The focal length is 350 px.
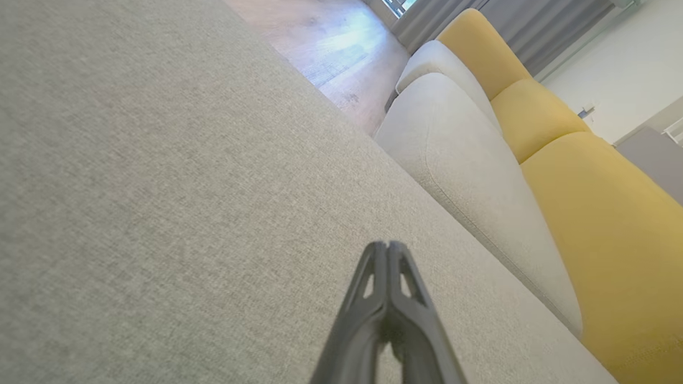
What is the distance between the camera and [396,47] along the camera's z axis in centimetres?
305.6

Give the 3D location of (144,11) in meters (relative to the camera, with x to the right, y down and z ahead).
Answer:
(-0.132, -0.122, 0.262)

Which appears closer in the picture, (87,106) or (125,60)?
(87,106)

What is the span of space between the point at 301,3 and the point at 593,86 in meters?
1.916

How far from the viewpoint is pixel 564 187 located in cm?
118.7

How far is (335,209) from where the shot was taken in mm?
246

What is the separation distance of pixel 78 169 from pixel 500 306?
0.333 metres

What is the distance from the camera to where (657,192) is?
0.917 m

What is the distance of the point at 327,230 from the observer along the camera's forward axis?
22.5 cm

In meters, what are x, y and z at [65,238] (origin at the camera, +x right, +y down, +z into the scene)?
(-0.098, 0.017, 0.134)

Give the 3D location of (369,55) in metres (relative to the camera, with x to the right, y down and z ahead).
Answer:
(0.180, -0.838, 2.240)

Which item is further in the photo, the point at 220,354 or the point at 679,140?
the point at 679,140

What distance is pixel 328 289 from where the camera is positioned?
19.4 centimetres

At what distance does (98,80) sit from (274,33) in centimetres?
134.9

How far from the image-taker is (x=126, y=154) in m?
0.171

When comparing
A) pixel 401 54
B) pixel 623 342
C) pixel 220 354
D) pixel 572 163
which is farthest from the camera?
pixel 401 54

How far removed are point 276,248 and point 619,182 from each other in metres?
1.221

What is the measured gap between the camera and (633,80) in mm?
1863

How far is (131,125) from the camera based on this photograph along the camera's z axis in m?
0.184

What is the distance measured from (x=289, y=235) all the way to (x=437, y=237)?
17.6 centimetres

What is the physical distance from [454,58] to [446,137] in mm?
1572

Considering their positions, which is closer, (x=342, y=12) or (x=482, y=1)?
(x=342, y=12)

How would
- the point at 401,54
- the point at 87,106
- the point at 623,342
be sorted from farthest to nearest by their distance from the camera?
1. the point at 401,54
2. the point at 623,342
3. the point at 87,106
